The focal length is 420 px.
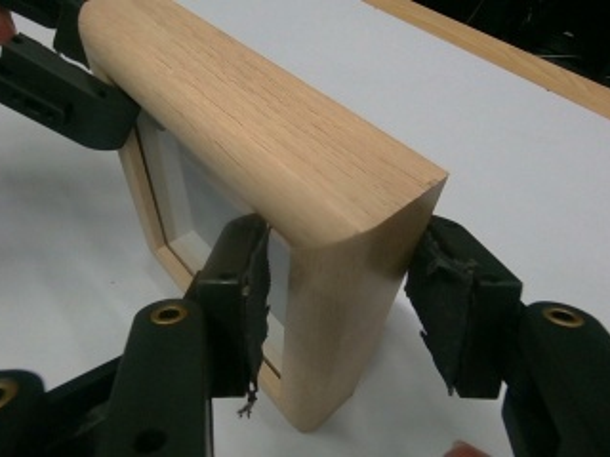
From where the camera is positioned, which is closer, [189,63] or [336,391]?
[189,63]

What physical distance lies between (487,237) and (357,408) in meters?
0.124

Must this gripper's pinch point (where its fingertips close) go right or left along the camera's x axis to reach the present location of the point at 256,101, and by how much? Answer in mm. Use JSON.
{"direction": "left", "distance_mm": 18}

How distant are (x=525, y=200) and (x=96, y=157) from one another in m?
0.268

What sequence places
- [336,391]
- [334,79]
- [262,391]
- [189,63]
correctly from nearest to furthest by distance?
[189,63], [336,391], [262,391], [334,79]

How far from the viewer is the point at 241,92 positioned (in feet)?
0.310

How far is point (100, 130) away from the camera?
0.119 metres

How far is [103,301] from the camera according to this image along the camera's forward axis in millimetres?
192

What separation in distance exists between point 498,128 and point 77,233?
0.288m

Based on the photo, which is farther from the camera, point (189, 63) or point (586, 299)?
point (586, 299)

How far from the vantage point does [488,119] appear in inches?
12.31

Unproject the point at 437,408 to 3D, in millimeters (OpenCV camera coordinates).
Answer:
(54, 74, 170)

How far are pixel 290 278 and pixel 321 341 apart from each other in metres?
0.019

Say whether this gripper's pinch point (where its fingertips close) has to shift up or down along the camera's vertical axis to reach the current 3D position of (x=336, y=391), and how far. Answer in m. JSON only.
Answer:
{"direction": "down", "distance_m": 0.048}

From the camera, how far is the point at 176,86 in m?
0.094

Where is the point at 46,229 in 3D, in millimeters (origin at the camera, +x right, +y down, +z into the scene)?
(-139, 1, 219)

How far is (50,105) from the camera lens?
10.8cm

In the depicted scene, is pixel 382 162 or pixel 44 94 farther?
pixel 44 94

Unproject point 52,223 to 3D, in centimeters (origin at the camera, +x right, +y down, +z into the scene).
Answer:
(-13.7, -0.3, 22.2)

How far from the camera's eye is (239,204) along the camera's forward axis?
4.01 inches

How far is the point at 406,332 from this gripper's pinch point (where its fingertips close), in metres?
0.098

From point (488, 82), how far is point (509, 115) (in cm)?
4.7

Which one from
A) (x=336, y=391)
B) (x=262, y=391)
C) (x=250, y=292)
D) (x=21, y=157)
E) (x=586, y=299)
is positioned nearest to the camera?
(x=250, y=292)

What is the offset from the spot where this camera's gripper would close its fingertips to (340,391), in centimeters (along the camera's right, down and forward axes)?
(0.5, 5.0, 3.1)

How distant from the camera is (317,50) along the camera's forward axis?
1.215 feet

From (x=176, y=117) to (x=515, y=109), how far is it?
30.9 cm

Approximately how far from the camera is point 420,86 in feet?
1.109
